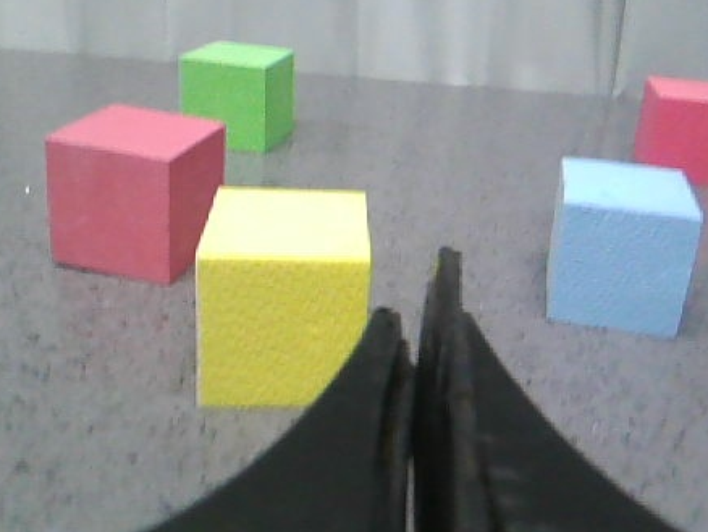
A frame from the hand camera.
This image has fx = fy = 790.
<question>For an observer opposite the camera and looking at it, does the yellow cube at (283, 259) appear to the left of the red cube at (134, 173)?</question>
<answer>Yes.</answer>
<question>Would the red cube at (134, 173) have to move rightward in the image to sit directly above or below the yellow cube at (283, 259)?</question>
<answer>Yes.</answer>
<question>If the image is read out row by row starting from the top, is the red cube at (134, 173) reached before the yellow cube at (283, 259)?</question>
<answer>Yes.</answer>
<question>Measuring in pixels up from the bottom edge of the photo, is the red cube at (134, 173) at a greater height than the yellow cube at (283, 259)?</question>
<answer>Yes.</answer>
